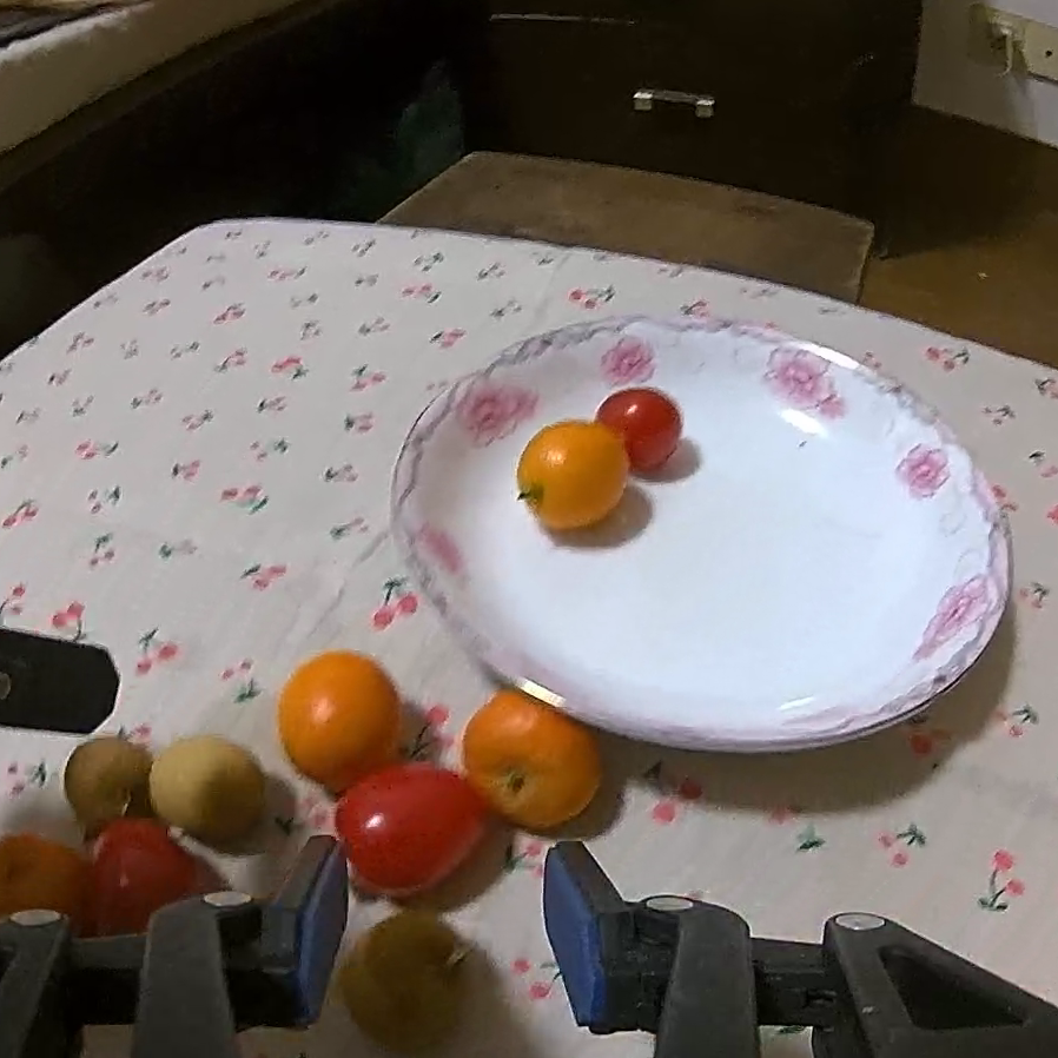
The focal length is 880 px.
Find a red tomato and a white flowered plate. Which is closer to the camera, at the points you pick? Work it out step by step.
Red tomato: pixel (642, 428), depth ≈ 27.1 cm
White flowered plate: pixel (766, 663), depth ≈ 23.4 cm
Compare the depths: 23.4 < 27.1
Closer: white flowered plate
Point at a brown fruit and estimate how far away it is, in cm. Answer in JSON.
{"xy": [403, 978], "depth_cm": 18.0}
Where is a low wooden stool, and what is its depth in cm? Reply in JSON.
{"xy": [625, 204], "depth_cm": 46.7}
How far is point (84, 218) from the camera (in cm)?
48.4
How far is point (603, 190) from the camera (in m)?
0.483
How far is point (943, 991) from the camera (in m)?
0.073
